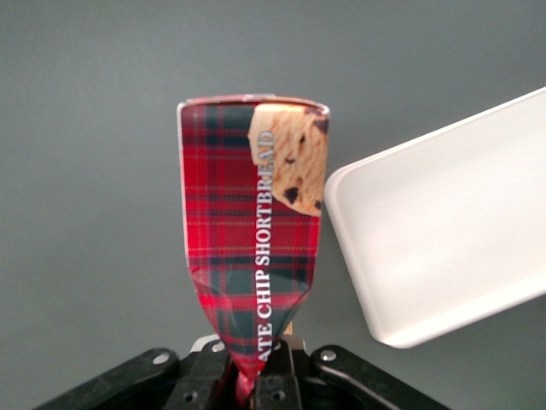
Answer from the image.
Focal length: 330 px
Quick one: depth of the spot at pixel (426,199)? Give it in cm. Round it. Just the number.
Answer: 38
Locate any box and estimate the distance from the camera (cm).
Answer: (252,248), 12 centimeters
Measure the spot at pixel (333,377) to the spot at pixel (235,21), straight line. Give it in cm. Round it. Just the number.
Answer: 33
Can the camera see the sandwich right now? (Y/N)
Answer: N
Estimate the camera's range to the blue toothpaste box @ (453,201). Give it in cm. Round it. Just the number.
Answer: Not visible
